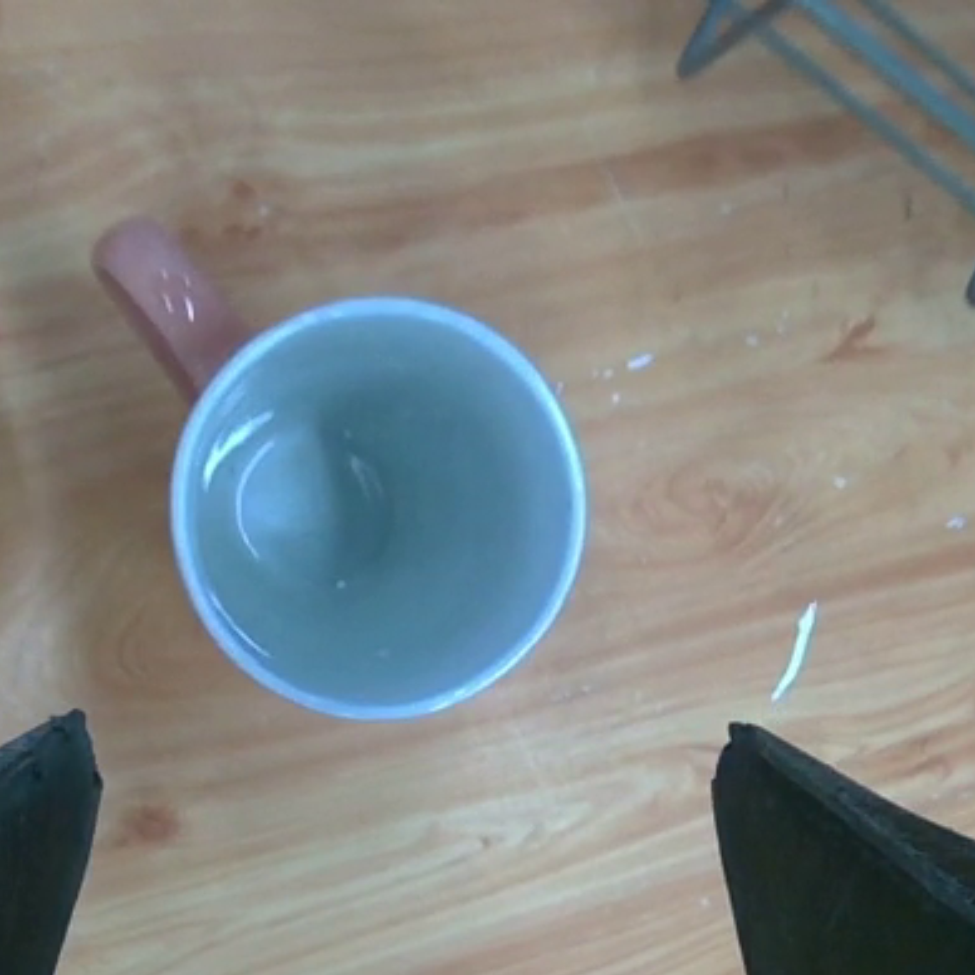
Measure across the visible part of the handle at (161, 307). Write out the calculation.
Real span: about 1.8 cm
Edges: (135, 328), (205, 275)
Span in pixels = sqrt((205 - 135)^2 + (328 - 275)^2) = 88 px
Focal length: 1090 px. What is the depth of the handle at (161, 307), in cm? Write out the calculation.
Distance from the camera = focal length * real span / span in pixels = 1090 * 1.8 / 88 = 22.3 cm
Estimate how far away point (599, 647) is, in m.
0.334
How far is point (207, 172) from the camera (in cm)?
29.2
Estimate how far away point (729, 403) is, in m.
0.336
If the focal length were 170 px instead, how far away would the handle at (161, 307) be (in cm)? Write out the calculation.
Distance from the camera = focal length * real span / span in pixels = 170 * 1.8 / 88 = 3.5 cm
